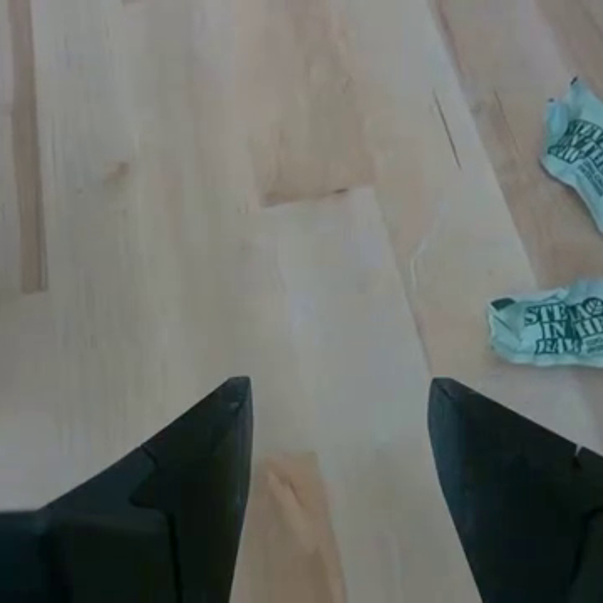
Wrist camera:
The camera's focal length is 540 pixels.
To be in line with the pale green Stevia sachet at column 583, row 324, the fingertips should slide 87mm right.
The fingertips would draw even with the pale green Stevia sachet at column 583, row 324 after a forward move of 71mm.
